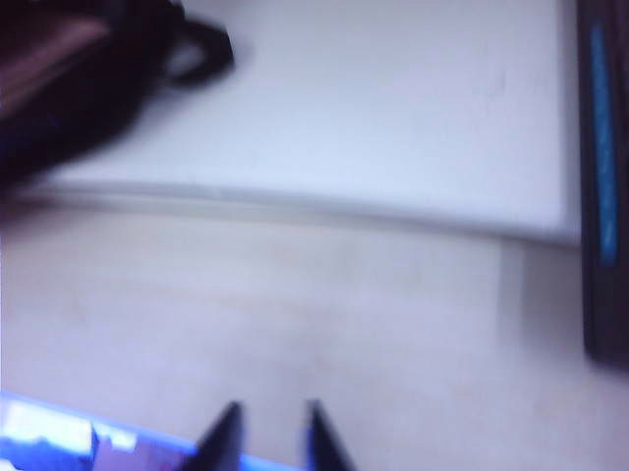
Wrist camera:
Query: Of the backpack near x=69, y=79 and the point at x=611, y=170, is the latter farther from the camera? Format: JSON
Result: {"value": false}
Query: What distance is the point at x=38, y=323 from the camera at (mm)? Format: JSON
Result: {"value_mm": 330}
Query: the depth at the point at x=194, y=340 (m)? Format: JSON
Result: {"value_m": 0.292}
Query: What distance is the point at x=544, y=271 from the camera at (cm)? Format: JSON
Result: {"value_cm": 27.3}
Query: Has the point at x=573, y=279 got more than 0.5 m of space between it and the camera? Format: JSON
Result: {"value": false}
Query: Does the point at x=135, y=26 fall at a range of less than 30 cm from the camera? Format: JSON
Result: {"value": false}
